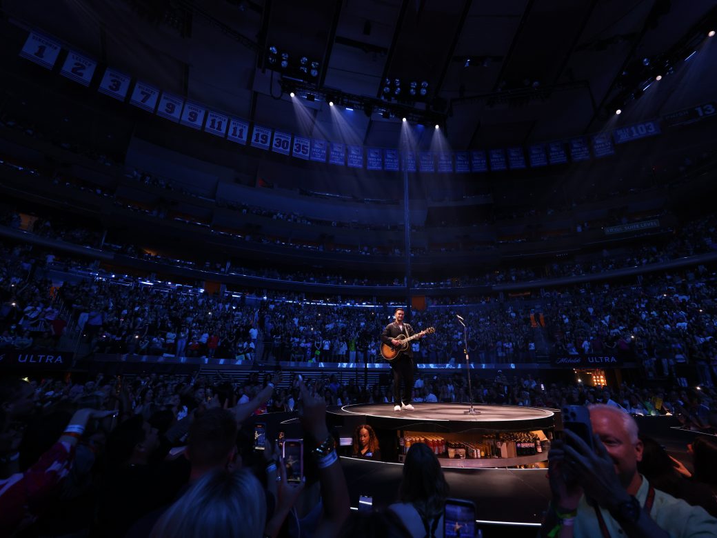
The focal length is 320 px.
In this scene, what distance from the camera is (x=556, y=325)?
64.0 ft

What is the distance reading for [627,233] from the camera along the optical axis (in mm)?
23997

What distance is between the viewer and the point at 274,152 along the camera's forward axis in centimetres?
2504

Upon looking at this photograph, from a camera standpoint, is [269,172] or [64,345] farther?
[269,172]

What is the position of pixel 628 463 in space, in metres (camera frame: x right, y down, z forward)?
(1.36, 0.98, 1.54)

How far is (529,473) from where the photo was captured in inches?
161

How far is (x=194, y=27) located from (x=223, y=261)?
16.0 metres

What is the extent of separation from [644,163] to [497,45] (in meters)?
17.5

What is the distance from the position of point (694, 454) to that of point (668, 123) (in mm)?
32271

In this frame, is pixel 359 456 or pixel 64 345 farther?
pixel 64 345

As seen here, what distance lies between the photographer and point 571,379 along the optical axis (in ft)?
55.7

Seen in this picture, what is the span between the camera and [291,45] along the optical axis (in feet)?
64.8

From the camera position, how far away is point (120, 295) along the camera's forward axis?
59.6 feet

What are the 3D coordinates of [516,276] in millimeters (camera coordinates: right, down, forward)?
(14275, 716, 28153)

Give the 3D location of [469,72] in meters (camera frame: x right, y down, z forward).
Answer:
(7.37, -13.00, 20.91)

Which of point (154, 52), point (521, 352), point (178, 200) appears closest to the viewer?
point (521, 352)

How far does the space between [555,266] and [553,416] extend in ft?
86.6

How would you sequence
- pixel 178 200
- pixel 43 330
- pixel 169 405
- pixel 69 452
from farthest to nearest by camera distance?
pixel 178 200 > pixel 43 330 > pixel 169 405 > pixel 69 452

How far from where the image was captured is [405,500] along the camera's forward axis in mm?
1798

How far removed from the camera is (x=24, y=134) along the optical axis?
1982 cm

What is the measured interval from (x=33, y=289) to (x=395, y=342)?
53.0 feet

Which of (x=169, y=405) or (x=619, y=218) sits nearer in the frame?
(x=169, y=405)

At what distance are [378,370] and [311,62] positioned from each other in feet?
54.9
